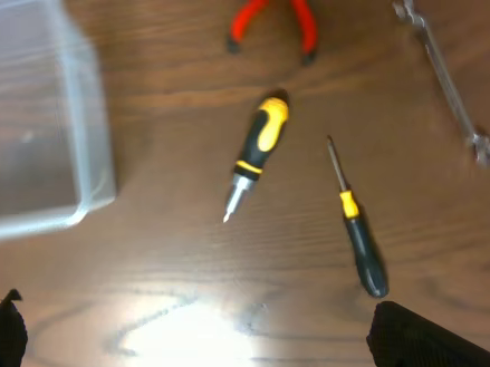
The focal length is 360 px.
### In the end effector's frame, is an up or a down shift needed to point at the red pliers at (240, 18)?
Move up.

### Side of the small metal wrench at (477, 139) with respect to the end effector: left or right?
Easy: right.

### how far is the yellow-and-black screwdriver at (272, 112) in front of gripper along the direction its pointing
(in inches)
Approximately 9.7 in.

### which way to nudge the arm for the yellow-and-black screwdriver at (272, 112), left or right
Confirmed: right.

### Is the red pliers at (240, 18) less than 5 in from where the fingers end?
no

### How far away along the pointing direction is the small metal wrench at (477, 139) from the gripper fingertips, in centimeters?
24.0 cm in the pointing direction.

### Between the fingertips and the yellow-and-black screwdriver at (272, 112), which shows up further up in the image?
The yellow-and-black screwdriver at (272, 112) is further up in the image.

